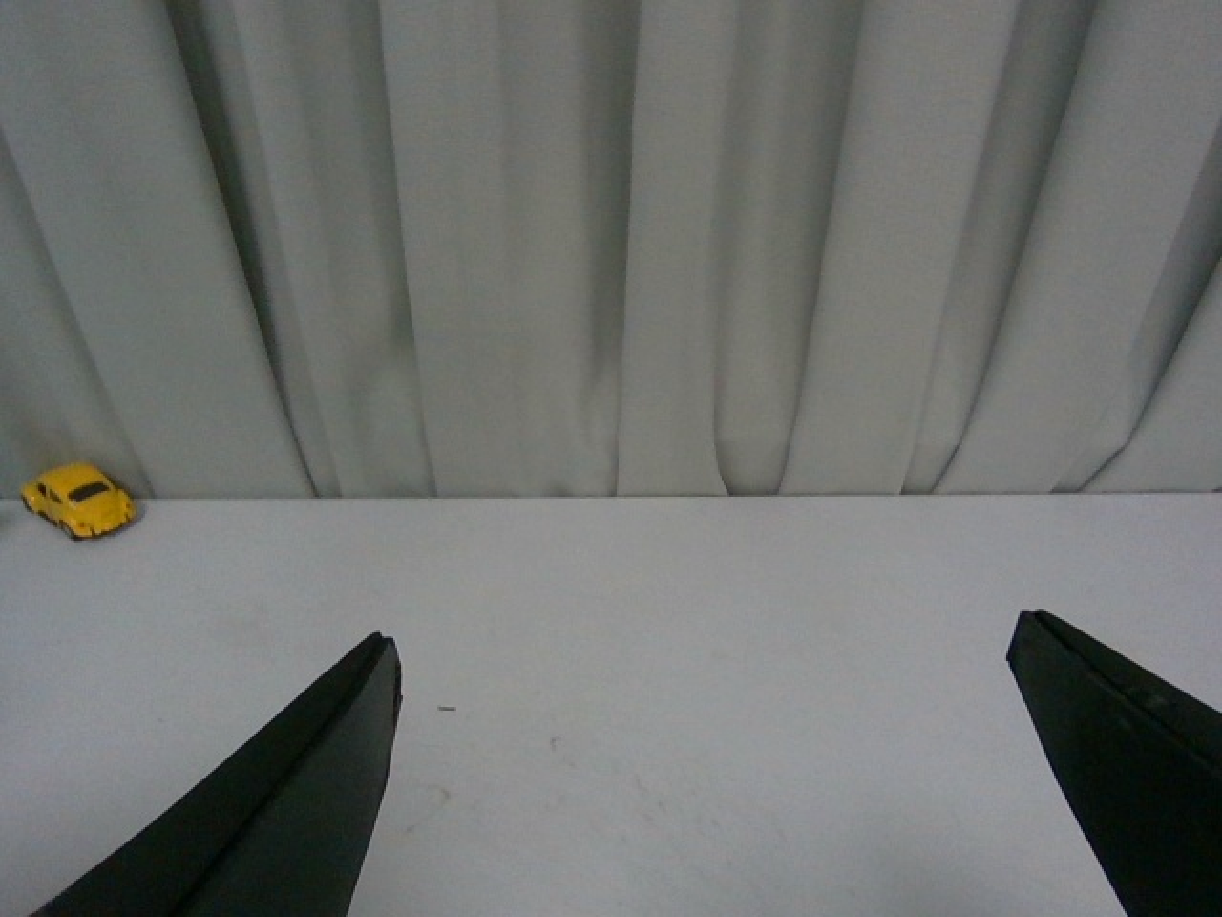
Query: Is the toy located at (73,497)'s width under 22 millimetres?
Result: No.
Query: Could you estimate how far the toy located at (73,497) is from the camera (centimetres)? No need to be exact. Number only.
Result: 56
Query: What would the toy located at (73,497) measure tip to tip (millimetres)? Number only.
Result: 74
